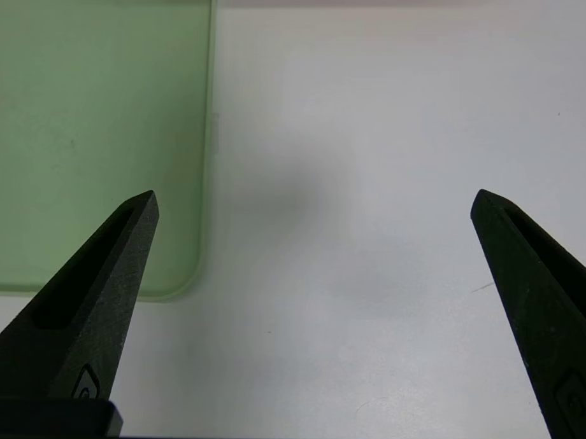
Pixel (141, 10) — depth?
31.8 centimeters
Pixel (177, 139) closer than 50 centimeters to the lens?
yes
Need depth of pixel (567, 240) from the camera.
29.4 centimeters
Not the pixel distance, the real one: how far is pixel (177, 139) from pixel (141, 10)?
10.9 centimeters
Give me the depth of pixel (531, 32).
31.2 centimeters
